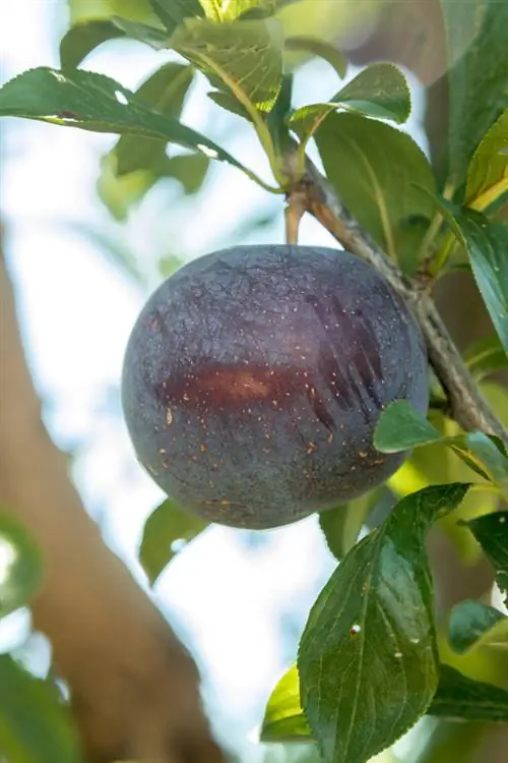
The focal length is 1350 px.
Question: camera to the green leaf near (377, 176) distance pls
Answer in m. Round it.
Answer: 0.30 metres

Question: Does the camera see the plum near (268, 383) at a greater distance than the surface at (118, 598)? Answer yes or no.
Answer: no

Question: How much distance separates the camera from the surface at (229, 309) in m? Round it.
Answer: 0.24 metres

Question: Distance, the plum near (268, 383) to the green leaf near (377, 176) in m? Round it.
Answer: 0.08 metres

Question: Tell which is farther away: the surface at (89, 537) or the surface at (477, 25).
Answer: the surface at (89, 537)

